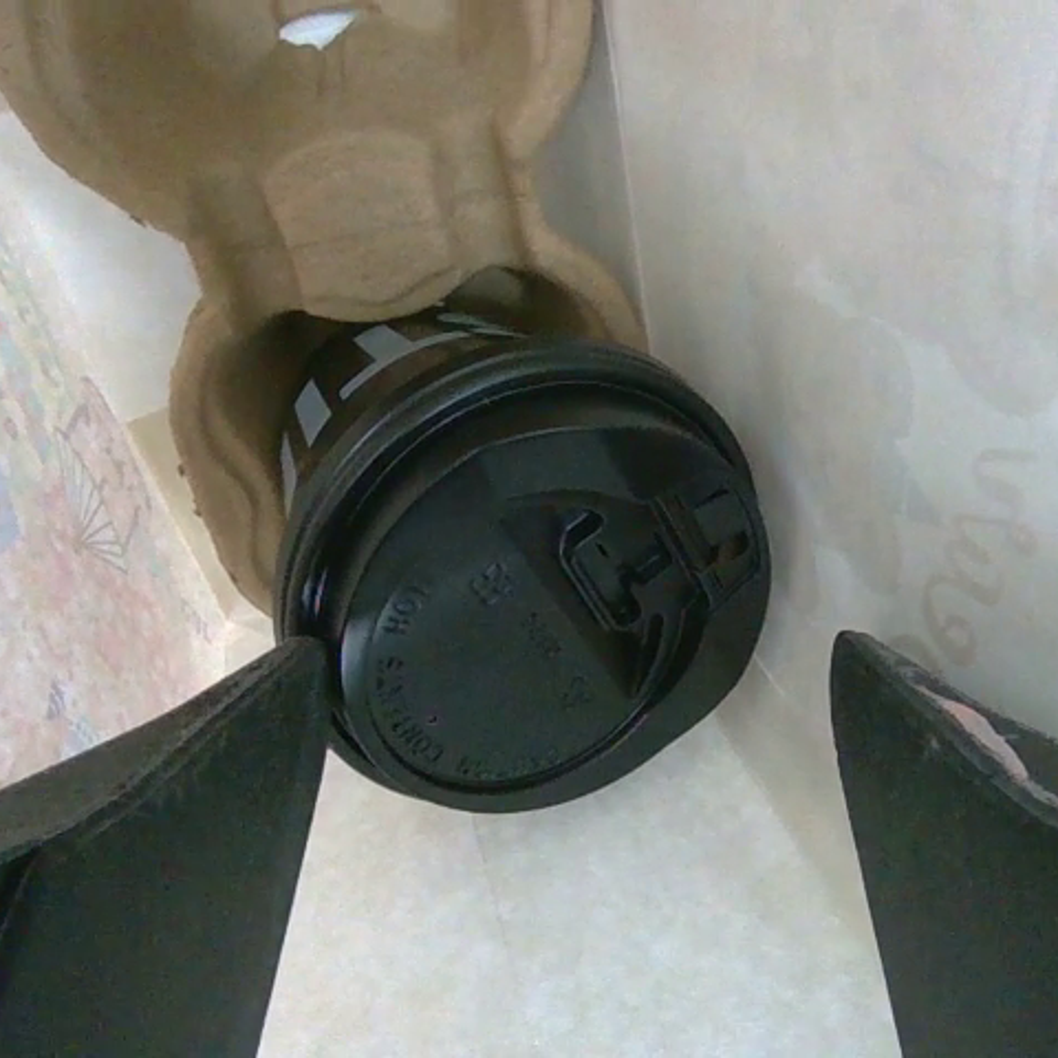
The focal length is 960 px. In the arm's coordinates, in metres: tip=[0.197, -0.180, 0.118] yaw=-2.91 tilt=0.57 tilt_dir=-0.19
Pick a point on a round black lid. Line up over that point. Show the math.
Round black lid: pixel (525, 556)
Going straight down, the gripper lands at: (631, 585)
Error right in the image ≈ -0.015 m
Error up in the image ≈ 0.008 m
Image right, in the arm's axes = (cos(yaw), sin(yaw)) = (cos(-2.91), sin(-2.91)) = (-0.973, -0.230)
Image up, in the arm's axes = (-sin(yaw), cos(yaw)) = (0.230, -0.973)
Move = error right × image right + error up × image up = -0.015 × (-0.973, -0.230) + 0.008 × (0.230, -0.973) = (0.016, -0.004) m
Target = tip + move = (0.197, -0.180) + (0.016, -0.004) = (0.213, -0.184) m
Length of the move = √(0.016² + (-0.004)²) = 0.016 m
Already lined up (within 0.02 m)? 0.016 < 0.02, so yes
